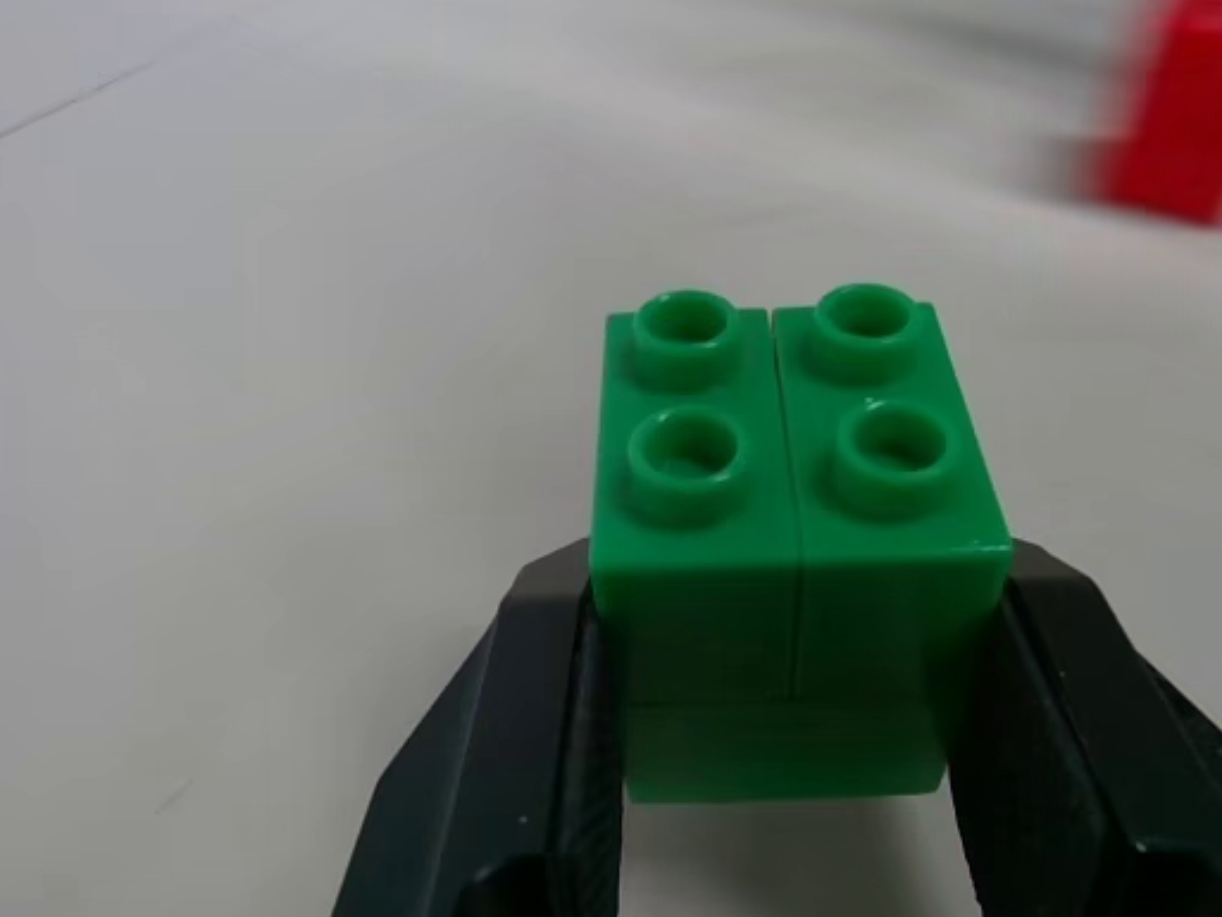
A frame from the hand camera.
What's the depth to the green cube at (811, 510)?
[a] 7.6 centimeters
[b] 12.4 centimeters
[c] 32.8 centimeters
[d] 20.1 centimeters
a
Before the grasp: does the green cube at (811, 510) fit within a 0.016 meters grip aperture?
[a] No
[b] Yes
a
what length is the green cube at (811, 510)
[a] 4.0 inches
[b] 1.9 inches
b
